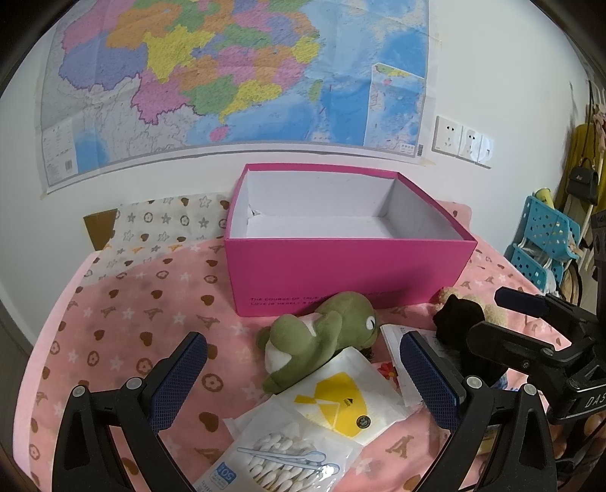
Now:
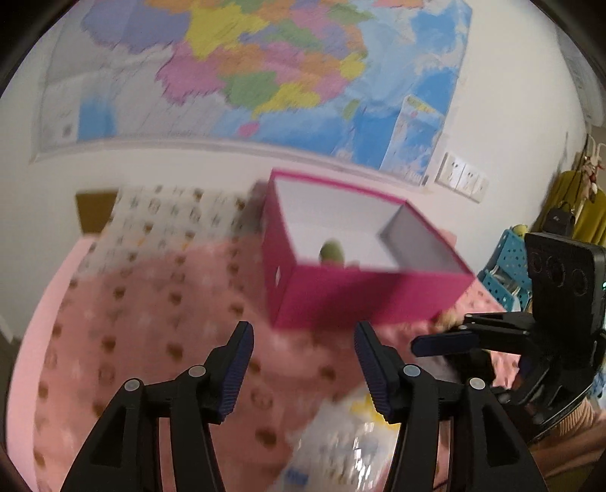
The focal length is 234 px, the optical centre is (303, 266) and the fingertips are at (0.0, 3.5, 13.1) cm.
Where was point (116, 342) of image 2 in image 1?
[104, 333]
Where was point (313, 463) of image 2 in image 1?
[243, 463]
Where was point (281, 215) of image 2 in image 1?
[235, 205]
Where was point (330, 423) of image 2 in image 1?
[270, 417]
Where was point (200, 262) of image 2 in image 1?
[183, 261]
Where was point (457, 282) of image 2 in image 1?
[456, 251]
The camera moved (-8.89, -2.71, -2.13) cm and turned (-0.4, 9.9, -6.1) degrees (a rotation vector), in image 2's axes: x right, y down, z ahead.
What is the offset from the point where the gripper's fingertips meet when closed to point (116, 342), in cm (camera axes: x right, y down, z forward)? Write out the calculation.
In image 1: (104, 333)
Lens distortion: too large to triangulate
Estimated depth ≈ 17.6 cm
Right of the camera ≈ -19.7 cm
Down from the camera ≈ 8.0 cm
From the fingertips = (right, down, depth) - fingertips = (-19.7, 8.0, 17.6) - (0.0, 3.5, 13.1) = (-19.7, 4.5, 4.5) cm
Is that point where the fingertips would close? no
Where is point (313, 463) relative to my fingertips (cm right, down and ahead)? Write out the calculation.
In image 1: (243, 463)
Lens distortion: too large to triangulate
Estimated depth ≈ 13.2 cm
Right of the camera ≈ 0.8 cm
Down from the camera ≈ 15.1 cm
From the fingertips = (right, down, depth) - fingertips = (0.8, 15.1, 13.2) - (0.0, 3.5, 13.1) = (0.8, 11.6, 0.1) cm
Is that point where the fingertips would close? no
